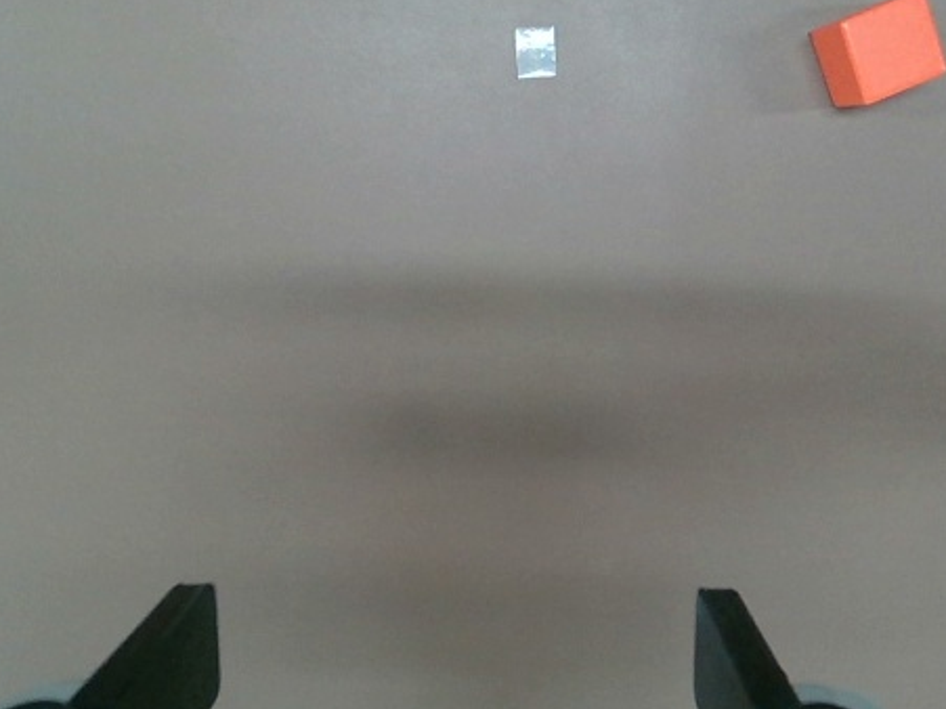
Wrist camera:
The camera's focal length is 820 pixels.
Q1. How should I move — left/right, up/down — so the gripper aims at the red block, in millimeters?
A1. Translate 219 millimeters right and 176 millimeters up.

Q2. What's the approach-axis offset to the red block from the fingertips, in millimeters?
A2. Roughly 305 millimeters.

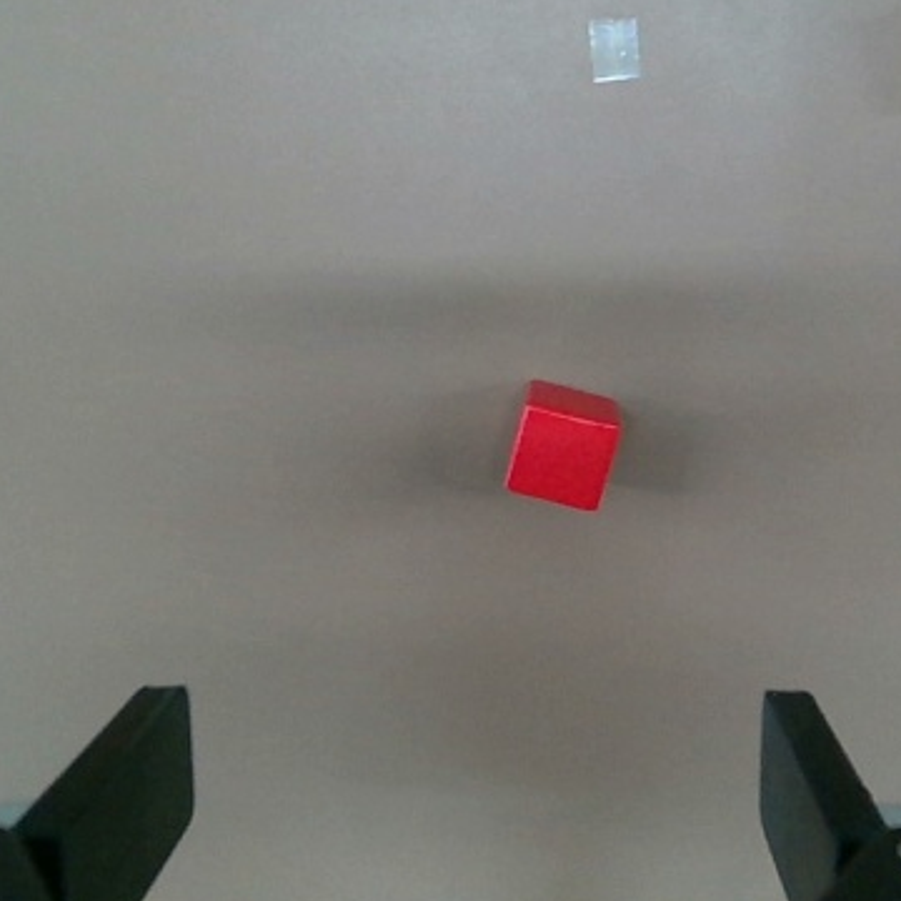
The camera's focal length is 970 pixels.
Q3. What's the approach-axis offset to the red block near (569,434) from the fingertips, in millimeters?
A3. Roughly 327 millimeters.

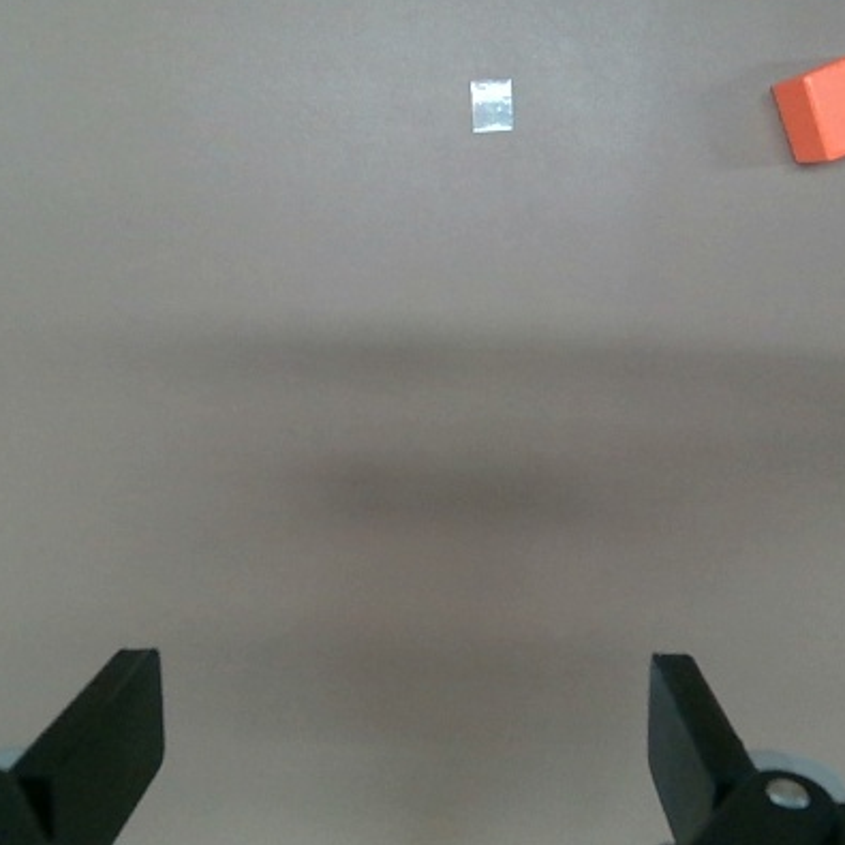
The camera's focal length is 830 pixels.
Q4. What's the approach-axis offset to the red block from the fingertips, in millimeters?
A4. Roughly 304 millimeters.

